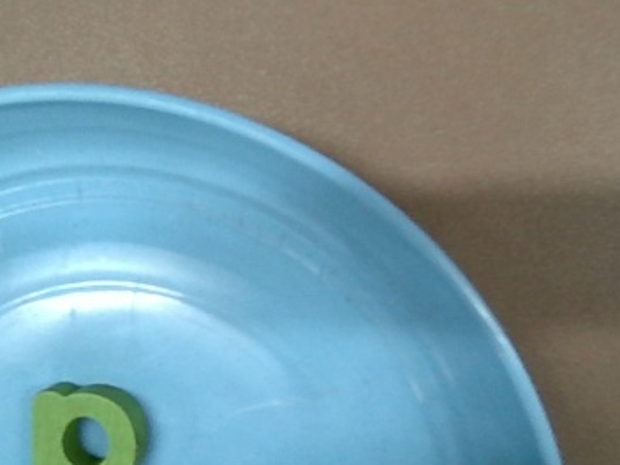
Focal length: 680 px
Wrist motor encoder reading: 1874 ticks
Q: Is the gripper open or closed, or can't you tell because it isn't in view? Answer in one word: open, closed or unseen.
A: Unseen
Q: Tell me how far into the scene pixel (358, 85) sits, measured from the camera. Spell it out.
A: One hundred fifty-one millimetres.
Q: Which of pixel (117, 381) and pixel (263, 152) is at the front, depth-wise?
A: Pixel (263, 152).
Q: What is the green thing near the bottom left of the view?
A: A green letter-shaped piece
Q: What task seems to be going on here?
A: It may be picking up or placing a letter-shaped piece in a blue dish, but the photo alone doesn't make it certain.
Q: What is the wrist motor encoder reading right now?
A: The wrist motor encoder reads 1874 ticks.
